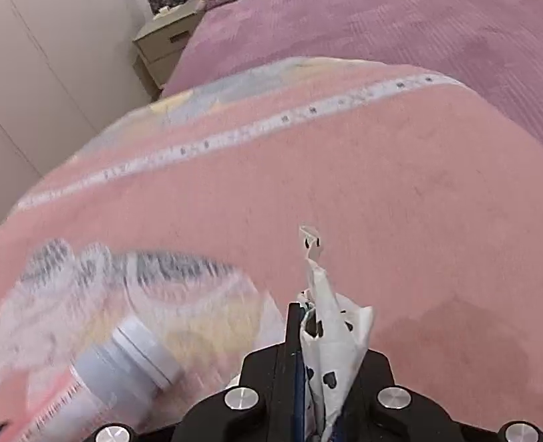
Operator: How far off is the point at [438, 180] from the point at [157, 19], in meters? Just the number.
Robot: 2.152
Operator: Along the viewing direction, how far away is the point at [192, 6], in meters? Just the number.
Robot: 1.854
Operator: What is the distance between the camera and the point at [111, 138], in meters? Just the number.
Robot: 0.428
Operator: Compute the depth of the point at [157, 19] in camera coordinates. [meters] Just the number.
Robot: 1.957
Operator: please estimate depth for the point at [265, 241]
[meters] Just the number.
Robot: 0.246
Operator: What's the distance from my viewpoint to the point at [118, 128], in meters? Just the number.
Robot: 0.441
